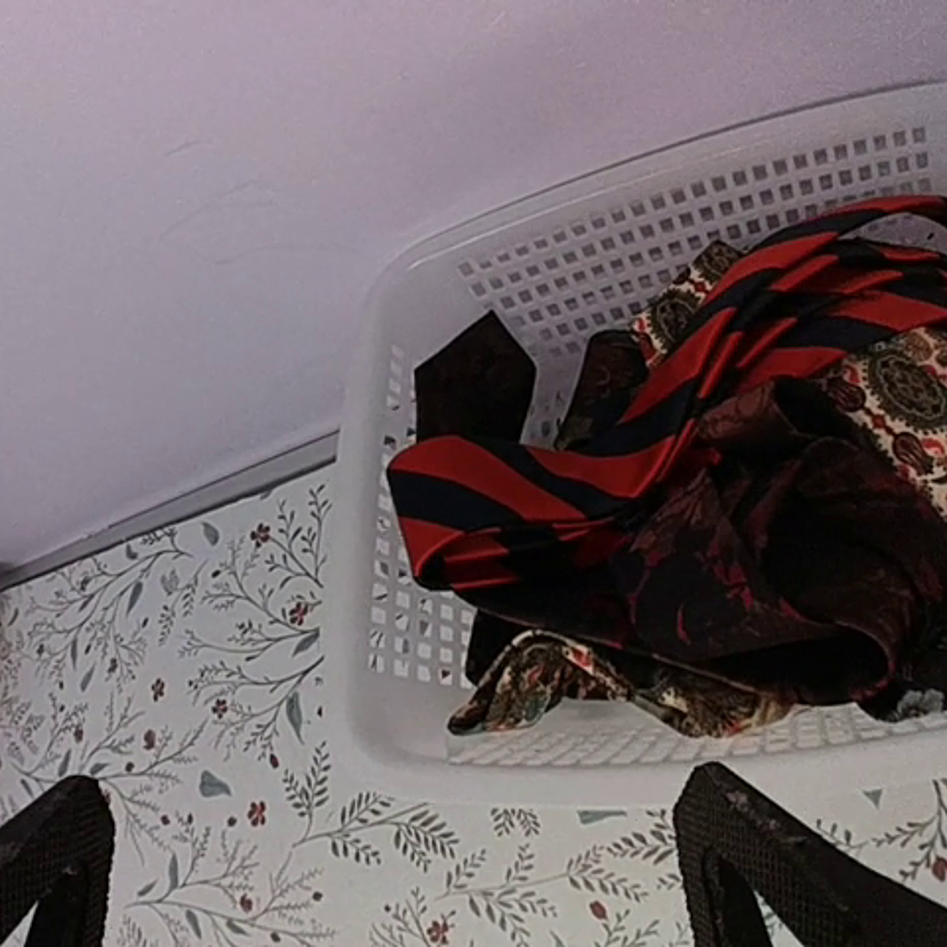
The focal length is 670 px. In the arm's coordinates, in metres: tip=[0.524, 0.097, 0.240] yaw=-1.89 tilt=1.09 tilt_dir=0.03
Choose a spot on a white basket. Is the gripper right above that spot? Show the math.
White basket: pixel (573, 257)
Spot straight below the gripper: (621, 807)
Offset right in the picture ≈ 0.020 m (as if seen from straight overhead; perspective puts the point's pixel left of the landing spot)
Offset up in the picture ≈ 0.235 m
Picture right, in the arm's axes = (cos(yaw), sin(yaw)) = (cos(-1.89), sin(-1.89)) = (-0.314, -0.949)
Picture up, in the arm's axes = (-sin(yaw), cos(yaw)) = (0.949, -0.314)
Move = offset right · picture right + offset up · picture up = 0.020 · (-0.314, -0.949) + 0.235 · (0.949, -0.314) = (0.217, -0.093) m
New position = tip + move = (0.524, 0.097) + (0.217, -0.093) = (0.741, 0.004) m
Length of the move = √(0.217² + (-0.093)²) = 0.236 m
Lined up (within 0.02 m)? 0.236 ≥ 0.02, so no
